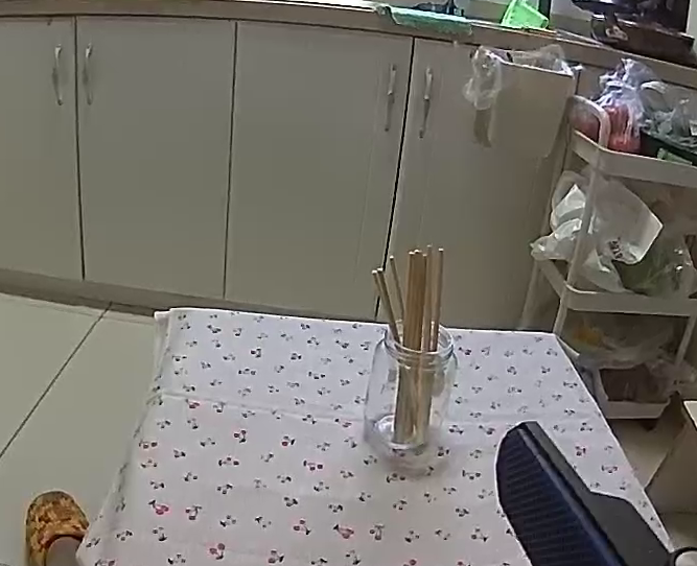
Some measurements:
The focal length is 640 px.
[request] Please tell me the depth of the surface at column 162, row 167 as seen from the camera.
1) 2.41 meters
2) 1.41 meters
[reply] 2) 1.41 meters
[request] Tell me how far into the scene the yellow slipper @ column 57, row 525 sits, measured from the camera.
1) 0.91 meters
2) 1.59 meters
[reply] 1) 0.91 meters
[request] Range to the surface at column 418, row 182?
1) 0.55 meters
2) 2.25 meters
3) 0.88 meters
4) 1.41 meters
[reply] 4) 1.41 meters
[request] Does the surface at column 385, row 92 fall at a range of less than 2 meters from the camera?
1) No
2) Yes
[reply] 2) Yes
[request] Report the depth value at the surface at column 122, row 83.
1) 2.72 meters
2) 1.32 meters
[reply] 2) 1.32 meters
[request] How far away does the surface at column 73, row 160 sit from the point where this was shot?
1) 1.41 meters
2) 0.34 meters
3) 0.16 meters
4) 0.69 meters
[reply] 1) 1.41 meters
